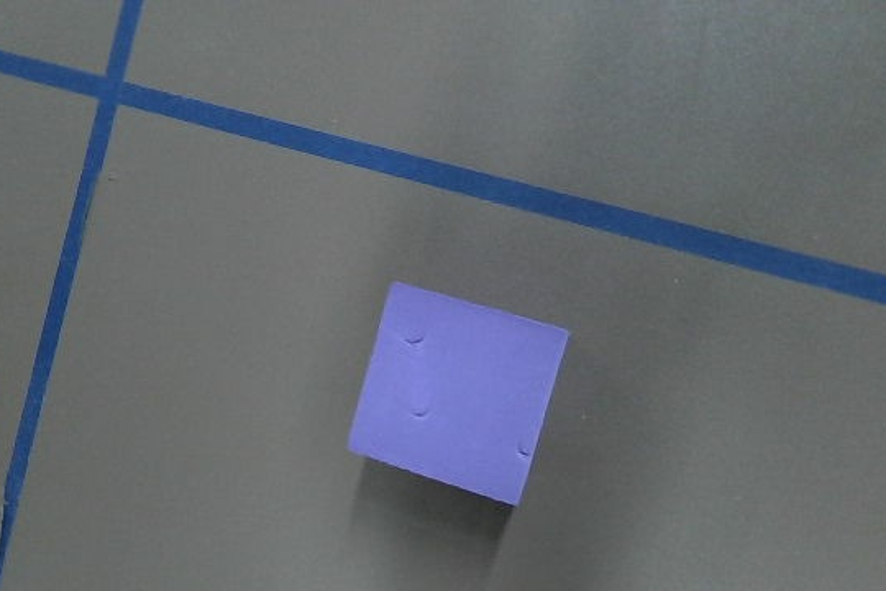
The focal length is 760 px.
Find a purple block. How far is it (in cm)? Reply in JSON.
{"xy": [460, 378], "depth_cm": 25.0}
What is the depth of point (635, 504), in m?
0.295
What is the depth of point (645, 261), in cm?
28.9
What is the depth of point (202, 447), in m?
0.341
